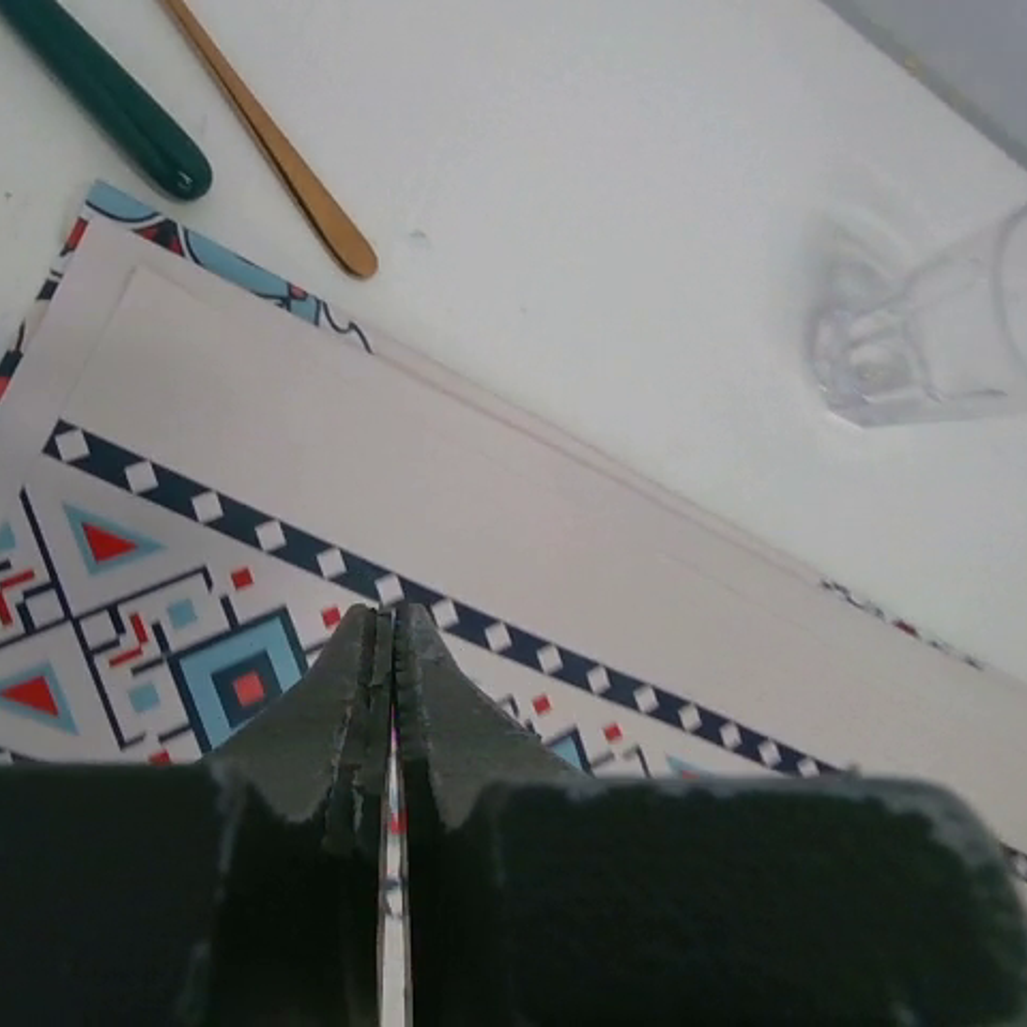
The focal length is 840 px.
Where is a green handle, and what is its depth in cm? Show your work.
Pixel: (88, 73)
Edge pixels: (84, 108), (123, 71)
Size in pixels = √((123 − 84)² + (108 − 71)²) = 54 px
Actual size ≈ 1.4 cm
Depth = focal length × actual size ÷ size in pixels = 840 × 1.4 ÷ 54 = 21.8 cm
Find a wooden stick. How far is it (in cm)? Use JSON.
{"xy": [345, 244], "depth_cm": 24.1}
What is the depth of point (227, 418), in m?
0.225
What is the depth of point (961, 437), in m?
0.331
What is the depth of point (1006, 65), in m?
0.341
